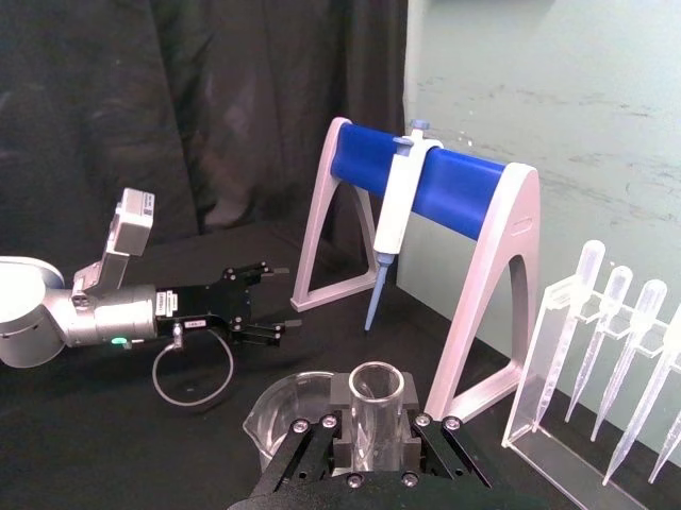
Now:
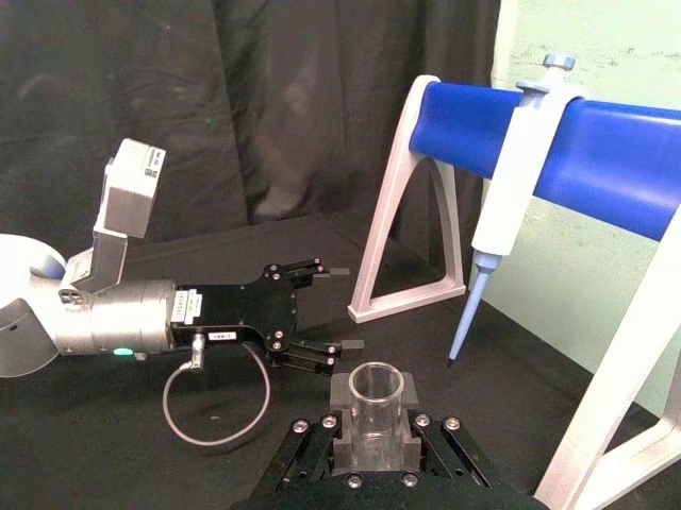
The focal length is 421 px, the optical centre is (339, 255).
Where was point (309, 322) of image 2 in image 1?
[260, 311]
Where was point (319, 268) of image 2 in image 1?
[265, 269]
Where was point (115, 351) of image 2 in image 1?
[113, 340]
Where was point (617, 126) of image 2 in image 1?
[455, 168]
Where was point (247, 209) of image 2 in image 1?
[198, 221]
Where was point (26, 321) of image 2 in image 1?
[43, 322]
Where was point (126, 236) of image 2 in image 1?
[128, 255]
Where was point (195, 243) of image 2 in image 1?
[152, 253]
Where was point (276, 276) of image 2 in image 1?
[232, 277]
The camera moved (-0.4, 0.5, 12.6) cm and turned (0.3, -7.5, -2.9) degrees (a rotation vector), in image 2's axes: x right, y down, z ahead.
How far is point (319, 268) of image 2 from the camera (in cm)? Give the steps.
Same point in image 1: (265, 269)
Lens distortion: small
With the camera's turn undone = (265, 269) rotated by (-0.3, 7.5, 2.9) degrees = (320, 269)
Shift in x = 320 - 319 = 1 px, too small to triangulate
Depth by eye: about 37.7 cm
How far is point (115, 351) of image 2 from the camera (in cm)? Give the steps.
Same point in image 1: (113, 340)
Lens distortion: small
With the camera's turn undone = (113, 340) rotated by (-0.3, 7.5, 2.9) degrees = (176, 328)
Shift in x = 176 - 115 = 61 px
Pixels from centre = 176 - 339 = -163 px
Depth = (focal length * move right - pixels from centre * move ahead) / shift = (421 * (-0.4) - (-163) * 12.6) / 61 = (-168.4 - (-2053.8)) / 61 = 1885.4 / 61 = 30.9 cm
